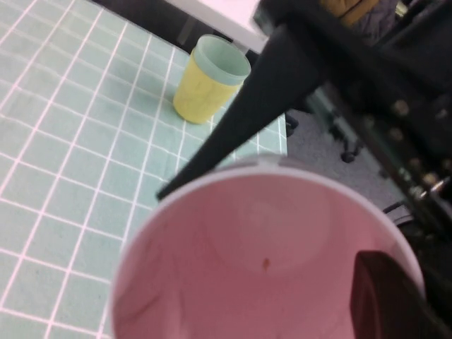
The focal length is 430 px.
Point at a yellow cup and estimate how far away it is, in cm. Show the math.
Position in the image: (208, 79)
Edges: (184, 119), (231, 44)
Apparent span = sqrt((231 - 184)**2 + (119 - 44)**2) = 89 px
Actual span ~ 11.8 cm
Depth = focal length * actual span / apparent span = 430 * 11.8 / 89 = 57.0 cm
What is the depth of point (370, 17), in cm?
156.2
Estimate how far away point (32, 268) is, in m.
0.36
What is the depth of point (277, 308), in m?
0.16
